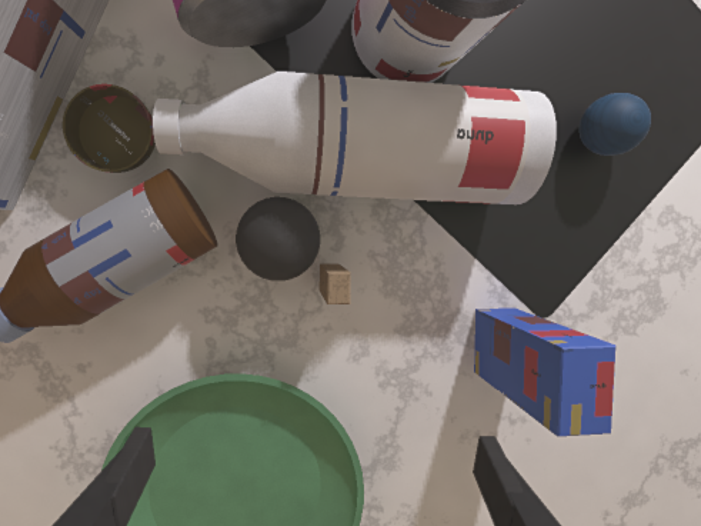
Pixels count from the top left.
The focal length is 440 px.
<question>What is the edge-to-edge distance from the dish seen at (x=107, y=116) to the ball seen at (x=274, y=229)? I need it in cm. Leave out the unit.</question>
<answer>7</answer>
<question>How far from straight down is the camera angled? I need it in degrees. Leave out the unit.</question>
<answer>11</answer>
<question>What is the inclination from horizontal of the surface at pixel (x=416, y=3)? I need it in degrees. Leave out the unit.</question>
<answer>90</answer>
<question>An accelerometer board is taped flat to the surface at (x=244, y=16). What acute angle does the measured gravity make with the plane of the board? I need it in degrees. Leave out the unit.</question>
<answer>0</answer>
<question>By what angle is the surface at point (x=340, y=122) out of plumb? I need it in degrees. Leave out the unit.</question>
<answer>87</answer>
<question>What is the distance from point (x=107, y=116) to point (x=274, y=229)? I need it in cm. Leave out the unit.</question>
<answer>13</answer>
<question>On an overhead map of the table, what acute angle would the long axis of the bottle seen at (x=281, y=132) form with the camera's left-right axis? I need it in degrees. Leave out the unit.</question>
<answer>3</answer>
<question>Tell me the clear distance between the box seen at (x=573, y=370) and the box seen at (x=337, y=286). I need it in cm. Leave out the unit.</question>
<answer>10</answer>
